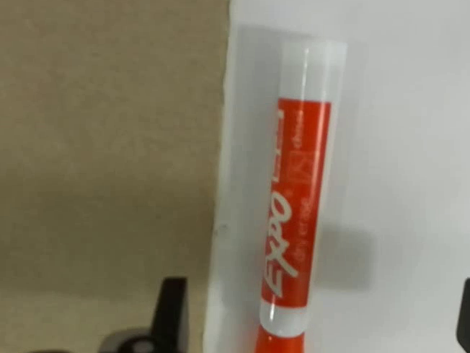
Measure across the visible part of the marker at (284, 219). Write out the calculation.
True span ≈ 1.5 cm
Edges: (267, 217), (317, 224)
Span in pixels = sqrt((317 - 267)^2 + (224 - 217)^2) = 50 px
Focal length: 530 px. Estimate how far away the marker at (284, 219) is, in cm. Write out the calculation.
Distance from the camera = focal length * true span / span in pixels = 530 * 1.5 / 50 = 15.9 cm
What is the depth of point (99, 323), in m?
0.182
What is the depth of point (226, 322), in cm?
18.6
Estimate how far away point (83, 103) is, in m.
0.161
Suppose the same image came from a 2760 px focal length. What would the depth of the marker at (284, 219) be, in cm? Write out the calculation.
Distance from the camera = focal length * true span / span in pixels = 2760 * 1.5 / 50 = 82.8 cm
